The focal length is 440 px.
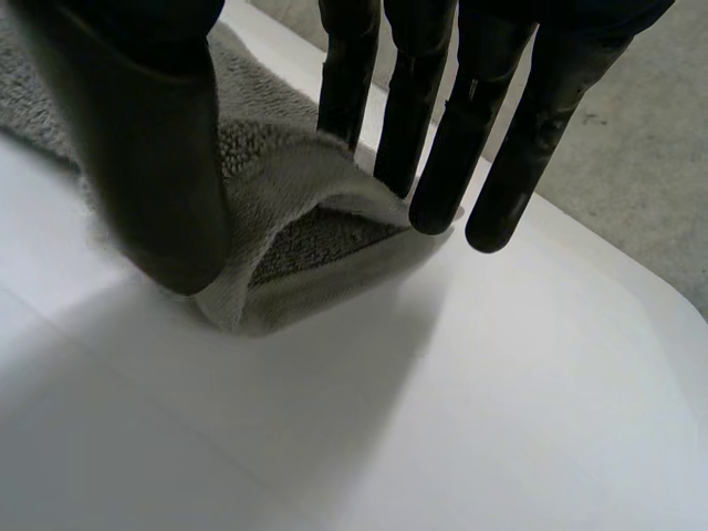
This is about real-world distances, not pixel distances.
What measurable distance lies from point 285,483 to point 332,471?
1.4 centimetres

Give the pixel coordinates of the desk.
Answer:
[443,420]

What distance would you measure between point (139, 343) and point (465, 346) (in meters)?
0.135

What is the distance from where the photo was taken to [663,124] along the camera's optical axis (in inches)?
19.58

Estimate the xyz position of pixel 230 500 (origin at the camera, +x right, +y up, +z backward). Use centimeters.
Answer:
(-2.8, -5.5, -10.0)

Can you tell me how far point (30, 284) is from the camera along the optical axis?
0.382 feet

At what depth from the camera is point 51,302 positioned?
0.116 meters

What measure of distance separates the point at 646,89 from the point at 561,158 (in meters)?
0.112

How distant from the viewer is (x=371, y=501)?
0.382 ft

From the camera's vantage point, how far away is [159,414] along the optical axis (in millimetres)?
107

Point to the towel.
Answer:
(300, 188)

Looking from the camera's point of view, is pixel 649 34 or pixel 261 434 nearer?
pixel 261 434

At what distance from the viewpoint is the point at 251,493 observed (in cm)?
10.3

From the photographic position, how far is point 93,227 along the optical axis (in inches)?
5.53

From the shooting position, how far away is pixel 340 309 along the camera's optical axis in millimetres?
171

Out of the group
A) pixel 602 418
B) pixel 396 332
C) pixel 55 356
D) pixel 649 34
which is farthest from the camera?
pixel 649 34

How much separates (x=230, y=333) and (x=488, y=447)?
3.88 inches

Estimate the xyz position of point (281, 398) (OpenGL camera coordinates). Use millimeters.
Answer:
(-20, -40, -128)

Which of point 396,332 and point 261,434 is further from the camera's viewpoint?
point 396,332
